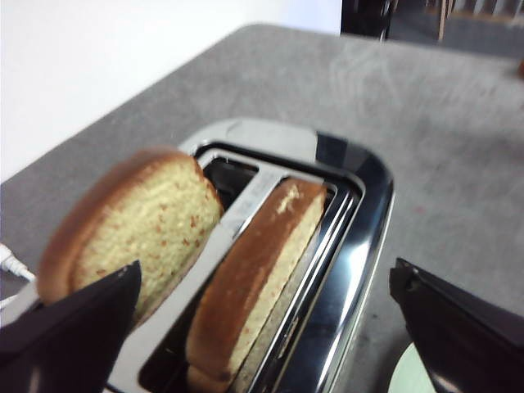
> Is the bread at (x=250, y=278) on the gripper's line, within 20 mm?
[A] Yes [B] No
[A] Yes
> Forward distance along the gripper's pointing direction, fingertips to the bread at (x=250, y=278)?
5 mm.
